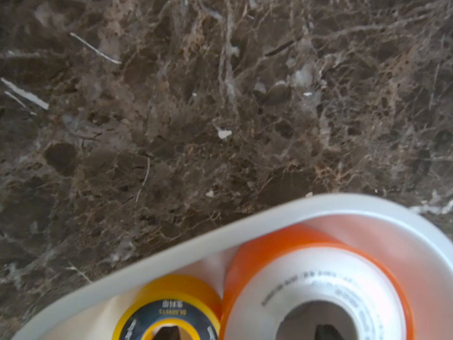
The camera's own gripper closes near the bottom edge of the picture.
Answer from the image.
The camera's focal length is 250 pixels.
Q1. Teleop check: in the wrist view, should I jog up or down to line up with the white-faced orange spool @ [302, 281], and how far?
1: down: 2.3 cm
2: up: 2.3 cm
A1. 2

Q2. Please report the left/right offset of the white-faced orange spool @ [302, 281] from the gripper. Answer in centimeters.
A2. right: 2.0 cm

Q3. How much further along its pointing direction must the tool tip go to reach the level of the black-ringed yellow spool @ [177, 300], in centimeters?
A3. 2.3 cm

Q4. Which way should the end effector shift to line up with the black-ringed yellow spool @ [177, 300], left or right?
1: left
2: right
A4. 1

